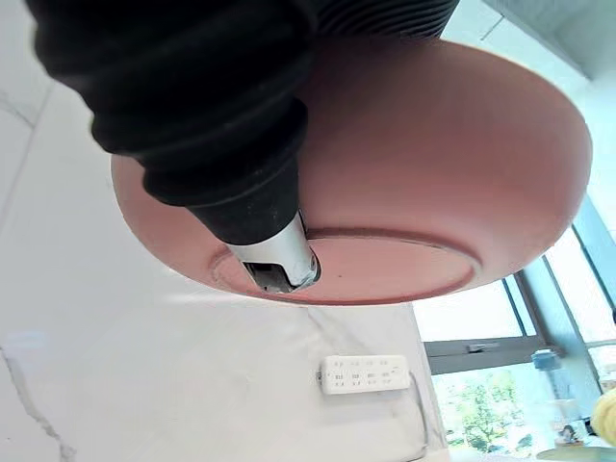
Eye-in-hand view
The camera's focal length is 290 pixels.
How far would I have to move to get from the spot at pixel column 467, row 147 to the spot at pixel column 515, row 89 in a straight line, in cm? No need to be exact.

roughly 2 centimetres

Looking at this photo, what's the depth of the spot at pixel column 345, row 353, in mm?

roughly 629 millimetres

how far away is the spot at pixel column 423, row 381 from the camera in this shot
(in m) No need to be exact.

roughly 0.67 metres

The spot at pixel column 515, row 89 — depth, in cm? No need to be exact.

roughly 7 centimetres

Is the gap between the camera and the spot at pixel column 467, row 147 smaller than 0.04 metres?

nope

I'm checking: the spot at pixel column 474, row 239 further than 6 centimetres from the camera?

yep

